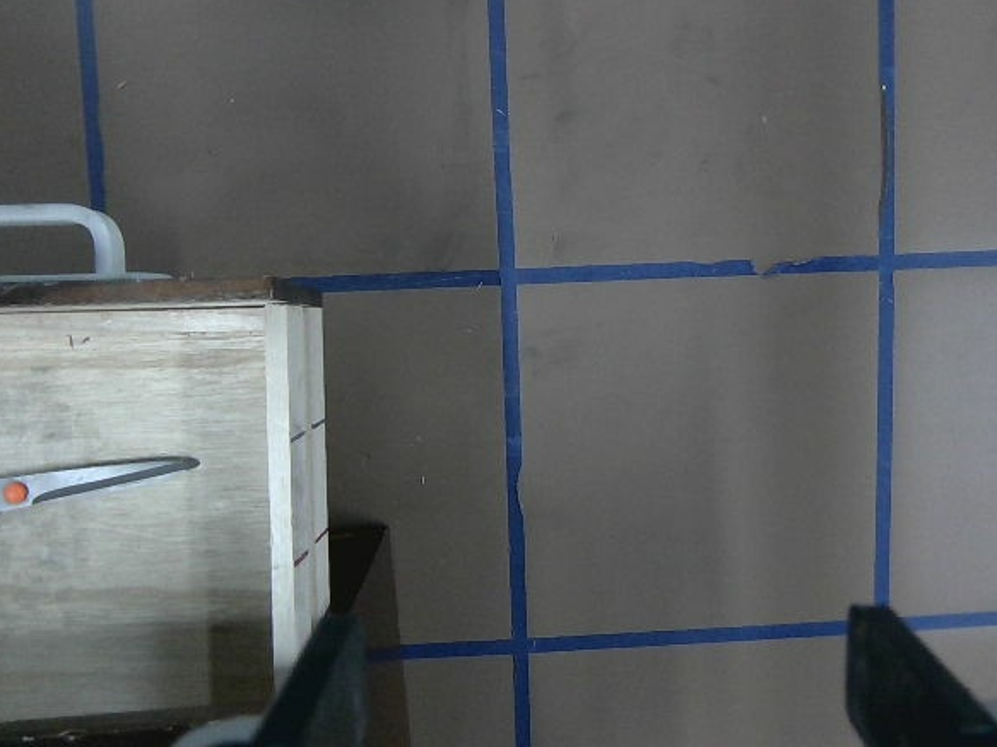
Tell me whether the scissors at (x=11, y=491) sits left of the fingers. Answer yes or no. yes
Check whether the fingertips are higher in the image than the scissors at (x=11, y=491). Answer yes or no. no
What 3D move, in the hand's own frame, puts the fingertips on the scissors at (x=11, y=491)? left: 0.257 m, down: 0.033 m and forward: 0.197 m
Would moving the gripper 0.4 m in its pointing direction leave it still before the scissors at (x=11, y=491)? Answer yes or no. no
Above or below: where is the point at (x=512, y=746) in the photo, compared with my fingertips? below
